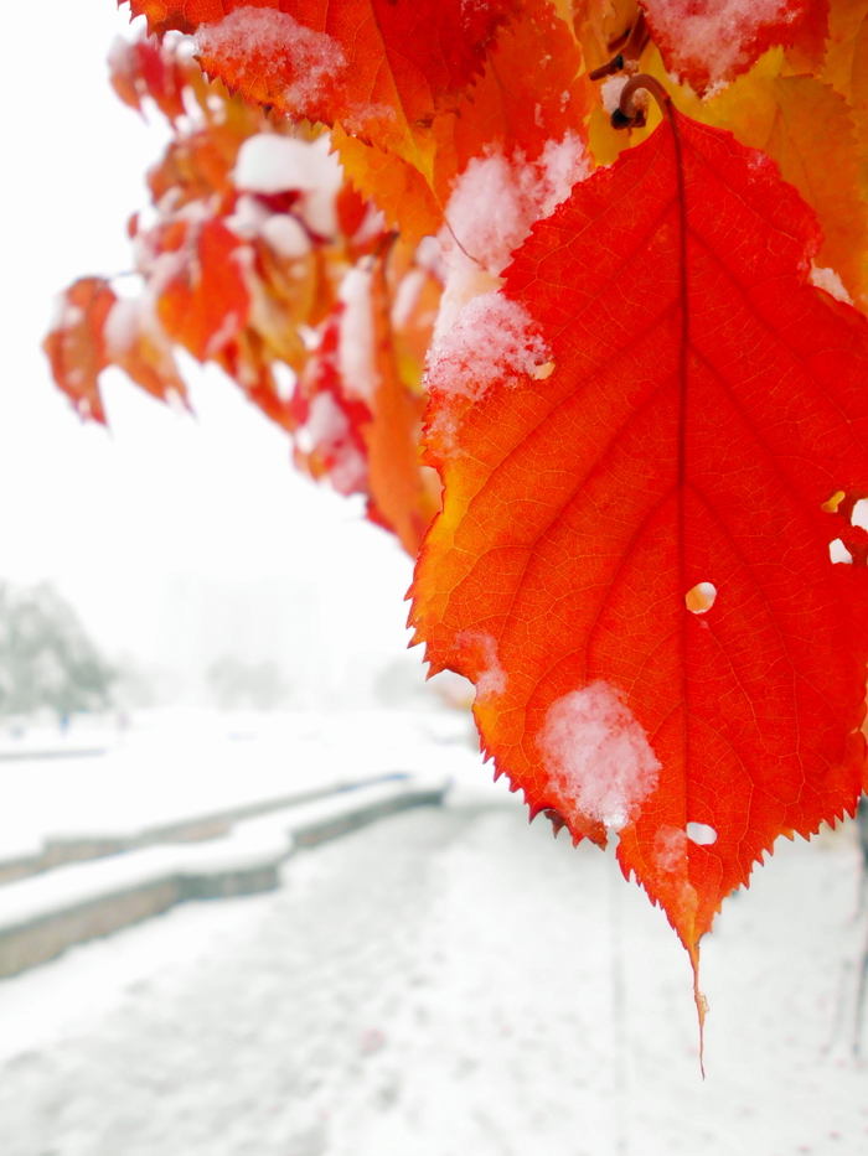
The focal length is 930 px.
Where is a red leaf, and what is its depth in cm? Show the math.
Pixel: (81, 343)
Endpoints: (82, 416), (83, 278)
Apparent span = sqrt((83 - 82)^2 + (416 - 278)^2) = 138 px
Real span: about 4.5 cm
Distance from the camera = focal length * real span / apparent span = 930 * 4.5 / 138 = 30.3 cm
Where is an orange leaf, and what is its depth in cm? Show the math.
Pixel: (394, 435)
Endpoints: (377, 262), (412, 556)
Apparent span = sqrt((412 - 377)^2 + (556 - 262)^2) = 296 px
Real span: about 6.7 cm
Distance from the camera = focal length * real span / apparent span = 930 * 6.7 / 296 = 21.1 cm
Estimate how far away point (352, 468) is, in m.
0.231
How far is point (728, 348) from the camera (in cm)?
10.2
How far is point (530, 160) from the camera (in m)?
0.112
